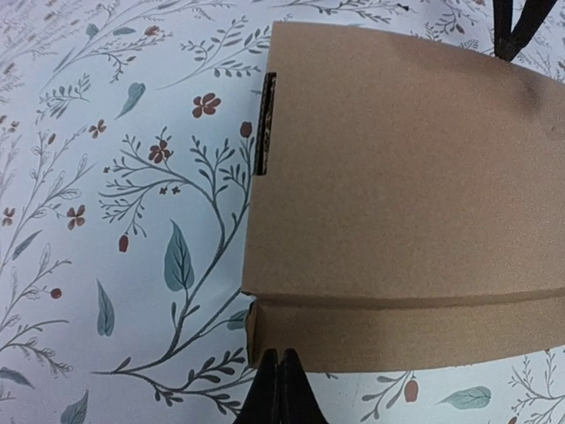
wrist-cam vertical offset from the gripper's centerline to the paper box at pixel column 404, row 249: 3.4 cm up.
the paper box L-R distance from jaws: 4.1 cm to the right.
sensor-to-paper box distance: 9.5 cm.
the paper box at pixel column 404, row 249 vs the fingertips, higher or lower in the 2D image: Higher.
